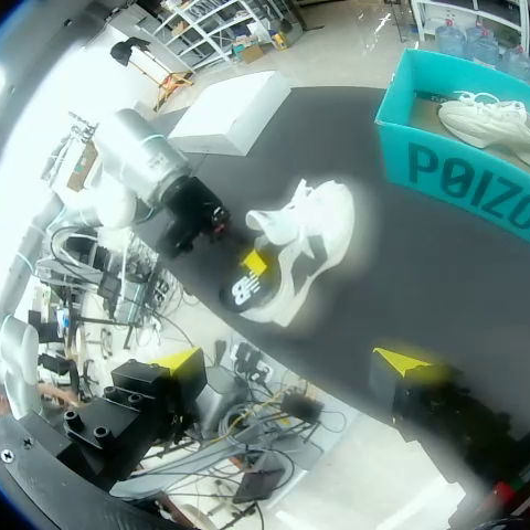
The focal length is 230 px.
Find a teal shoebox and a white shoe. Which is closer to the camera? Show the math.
Teal shoebox: at (480, 190), depth ≈ 25.4 cm
White shoe: at (309, 232), depth ≈ 36.7 cm
Compare the depths: 25.4 < 36.7
Closer to the camera: teal shoebox
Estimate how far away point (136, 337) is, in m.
1.904
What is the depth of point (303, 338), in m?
0.414
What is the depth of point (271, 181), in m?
0.528
